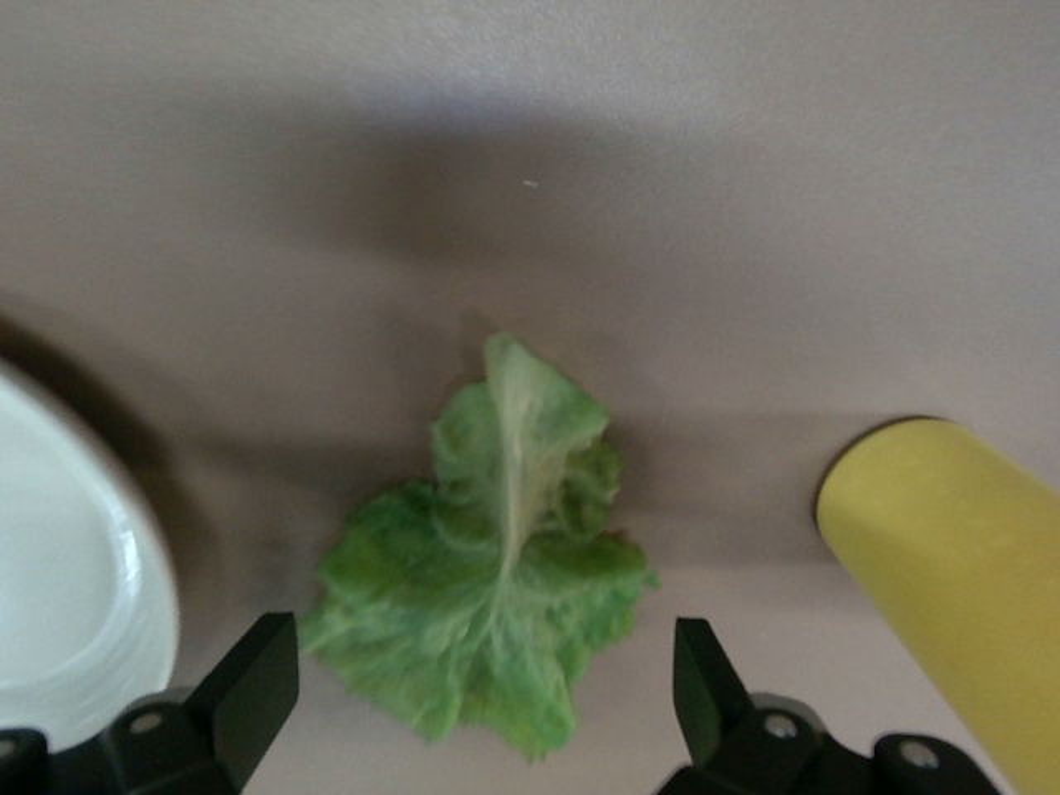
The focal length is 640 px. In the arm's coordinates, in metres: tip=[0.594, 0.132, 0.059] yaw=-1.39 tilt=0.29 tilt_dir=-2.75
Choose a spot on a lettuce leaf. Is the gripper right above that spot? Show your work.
Lettuce leaf: pixel (491, 562)
Spot straight below the gripper: (489, 532)
Error right in the picture: about 0.000 m
Error up in the picture: about -0.012 m
Picture right, in the arm's axes = (cos(yaw), sin(yaw)) = (cos(-1.39), sin(-1.39)) = (0.180, -0.984)
Picture up, in the arm's axes = (-sin(yaw), cos(yaw)) = (0.984, 0.180)
Move = error right * picture right + error up * picture up = 0.000 * (0.180, -0.984) + (-0.012) * (0.984, 0.180) = (-0.012, -0.002) m
New position = tip + move = (0.594, 0.132) + (-0.012, -0.002) = (0.582, 0.130) m
Length of the move = sqrt((-0.012)^2 + (-0.002)^2) = 0.012 m
Lined up (within 0.02 m)? 0.012 < 0.02, so yes
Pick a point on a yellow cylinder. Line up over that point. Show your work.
Yellow cylinder: pixel (959, 578)
Spot straight below the gripper: (489, 532)
Error right in the picture: about 0.124 m
Error up in the picture: about 0.009 m (as if seen from straight overhead; perspective puts the point's pixel below the landing spot)
Picture right, in the arm's axes = (cos(yaw), sin(yaw)) = (cos(-1.39), sin(-1.39)) = (0.180, -0.984)
Picture up, in the arm's axes = (-sin(yaw), cos(yaw)) = (0.984, 0.180)
Move = error right * picture right + error up * picture up = 0.124 * (0.180, -0.984) + 0.009 * (0.984, 0.180) = (0.031, -0.120) m
New position = tip + move = (0.594, 0.132) + (0.031, -0.120) = (0.625, 0.012) m
Length of the move = sqrt(0.031^2 + (-0.120)^2) = 0.124 m
Already lined up (within 0.02 m)? 0.124 >= 0.02, so no
